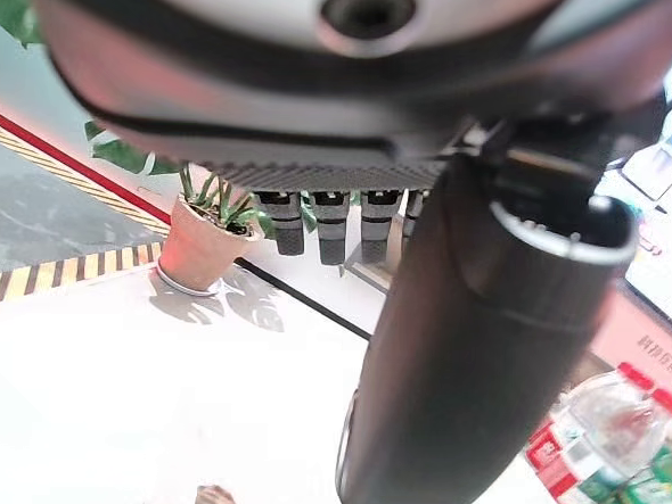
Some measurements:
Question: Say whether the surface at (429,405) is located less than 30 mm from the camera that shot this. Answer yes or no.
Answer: No.

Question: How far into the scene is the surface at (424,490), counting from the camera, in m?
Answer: Around 0.094 m.

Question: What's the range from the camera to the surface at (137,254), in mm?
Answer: Around 1132 mm.

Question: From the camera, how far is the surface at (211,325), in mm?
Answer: Around 1032 mm.

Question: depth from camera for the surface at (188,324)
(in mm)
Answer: Around 986 mm.

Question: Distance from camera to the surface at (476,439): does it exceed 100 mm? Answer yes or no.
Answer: No.

